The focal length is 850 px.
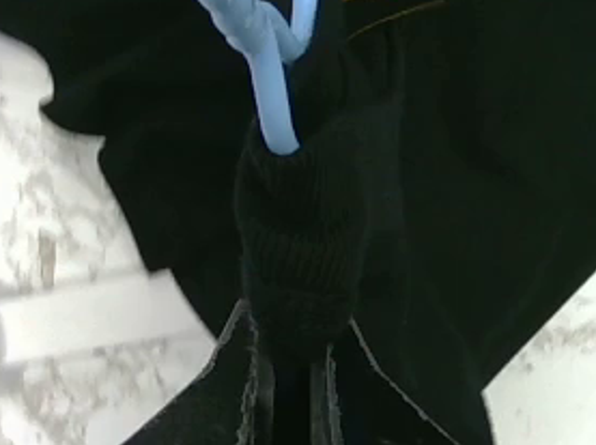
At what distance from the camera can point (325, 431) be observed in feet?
0.291

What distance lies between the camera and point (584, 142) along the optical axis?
1.037ft

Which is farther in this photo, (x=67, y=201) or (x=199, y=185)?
(x=67, y=201)

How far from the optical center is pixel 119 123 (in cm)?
35.4

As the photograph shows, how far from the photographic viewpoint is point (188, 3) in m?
0.351

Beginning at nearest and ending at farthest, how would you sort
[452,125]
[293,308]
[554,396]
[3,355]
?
[293,308] → [452,125] → [554,396] → [3,355]

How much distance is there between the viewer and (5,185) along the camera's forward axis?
403mm

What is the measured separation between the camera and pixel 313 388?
0.335 ft

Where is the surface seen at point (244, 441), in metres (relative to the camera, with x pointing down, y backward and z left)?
(0.022, -0.085, 0.005)

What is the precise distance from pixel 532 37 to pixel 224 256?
0.482 feet

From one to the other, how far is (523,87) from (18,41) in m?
0.225

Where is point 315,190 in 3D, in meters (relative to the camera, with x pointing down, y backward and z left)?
(-0.004, -0.104, -0.002)

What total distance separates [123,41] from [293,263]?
272 millimetres

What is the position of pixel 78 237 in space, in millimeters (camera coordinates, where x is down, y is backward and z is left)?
(7, -392, 102)

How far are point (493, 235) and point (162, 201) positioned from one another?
137mm

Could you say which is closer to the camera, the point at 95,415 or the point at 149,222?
the point at 149,222

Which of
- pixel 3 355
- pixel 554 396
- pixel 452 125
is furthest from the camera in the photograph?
pixel 3 355

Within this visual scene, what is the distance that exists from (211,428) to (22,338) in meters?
0.308

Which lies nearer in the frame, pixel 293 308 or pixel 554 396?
pixel 293 308

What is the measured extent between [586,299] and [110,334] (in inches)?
7.87

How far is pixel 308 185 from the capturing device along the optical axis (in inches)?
4.06

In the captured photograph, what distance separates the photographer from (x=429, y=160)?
11.77 inches

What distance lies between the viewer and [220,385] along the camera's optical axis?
10.2 cm
